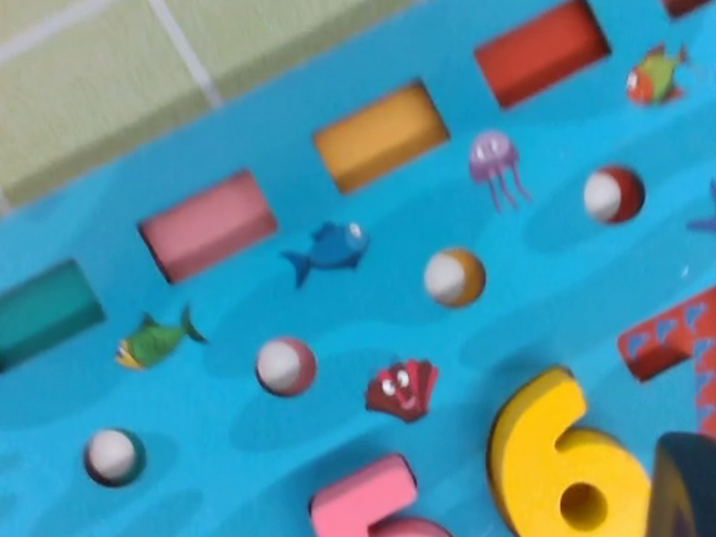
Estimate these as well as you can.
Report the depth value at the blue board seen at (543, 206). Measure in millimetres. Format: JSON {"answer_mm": 183}
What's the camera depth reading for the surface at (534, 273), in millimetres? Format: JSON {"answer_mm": 183}
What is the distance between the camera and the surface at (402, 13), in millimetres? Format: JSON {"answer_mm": 184}
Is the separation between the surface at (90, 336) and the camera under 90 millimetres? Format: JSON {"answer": false}
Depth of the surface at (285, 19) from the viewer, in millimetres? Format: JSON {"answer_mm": 188}
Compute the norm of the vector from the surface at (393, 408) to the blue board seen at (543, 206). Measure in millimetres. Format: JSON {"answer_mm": 52}
